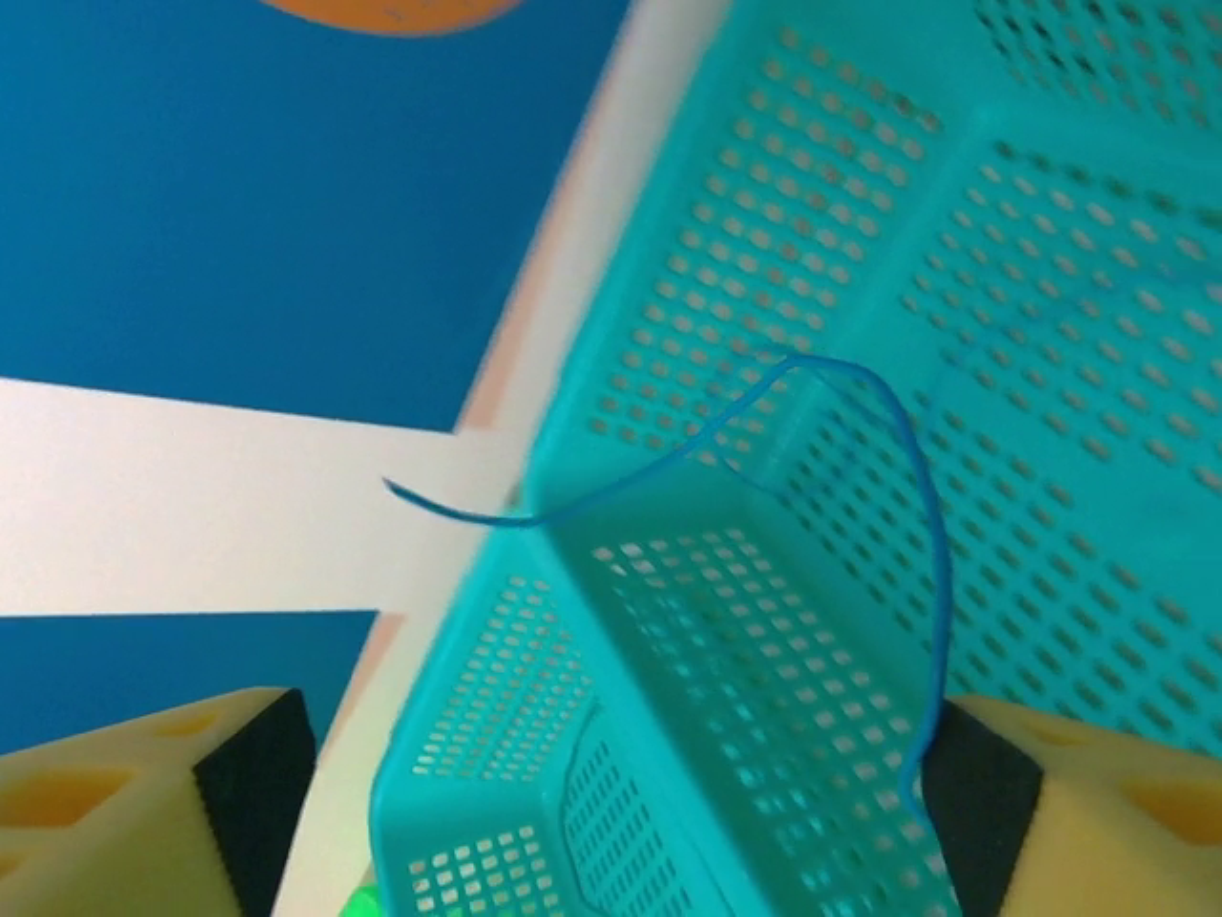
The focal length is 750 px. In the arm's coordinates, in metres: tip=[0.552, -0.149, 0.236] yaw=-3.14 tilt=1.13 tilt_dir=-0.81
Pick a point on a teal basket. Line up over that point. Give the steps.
Teal basket: pixel (957, 195)
Where the gripper would land: right of the picture
Gap right in the picture ≈ -0.051 m
Gap up in the picture ≈ 0.178 m
Picture right, in the arm's axes = (cos(yaw), sin(yaw)) = (cos(-3.14), sin(-3.14)) = (-1.000, -0.002)
Picture up, in the arm's axes = (-sin(yaw), cos(yaw)) = (0.002, -1.000)
Move = gap right × picture right + gap up × picture up = -0.051 × (-1.000, -0.002) + 0.178 × (0.002, -1.000) = (0.051, -0.178) m
Goal = tip + move = (0.552, -0.149) + (0.051, -0.178) = (0.603, -0.327) m
Distance to move = √(0.051² + (-0.178)²) = 0.185 m
Lined up already (within 0.02 m)? 0.185 ≥ 0.02, so no
